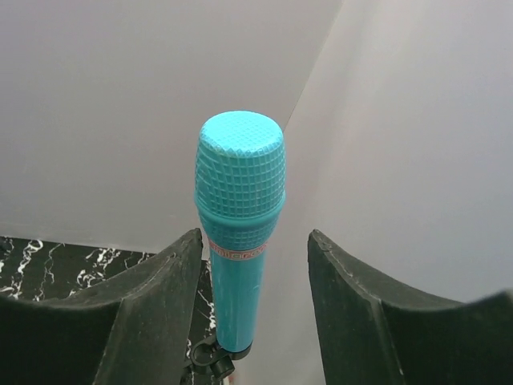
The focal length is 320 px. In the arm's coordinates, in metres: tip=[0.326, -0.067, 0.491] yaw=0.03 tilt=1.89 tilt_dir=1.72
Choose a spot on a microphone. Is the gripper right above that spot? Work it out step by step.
Microphone: at (239, 192)
Spot straight below the gripper: (253, 237)
Gap right in the picture: about -0.015 m
Gap up in the picture: about -0.003 m
Picture right, in the arm's axes = (cos(yaw), sin(yaw)) = (cos(0.03), sin(0.03)) = (1.000, 0.030)
Picture up, in the arm's axes = (-sin(yaw), cos(yaw)) = (-0.030, 1.000)
Move = gap right * picture right + gap up * picture up = -0.015 * (1.000, 0.030) + (-0.003) * (-0.030, 1.000) = (-0.015, -0.003) m
Goal = tip + move = (0.326, -0.067) + (-0.015, -0.003) = (0.311, -0.070) m
Distance to move = sqrt((-0.015)^2 + (-0.003)^2) = 0.015 m
Lined up (within 0.02 m)? 0.015 < 0.02, so yes
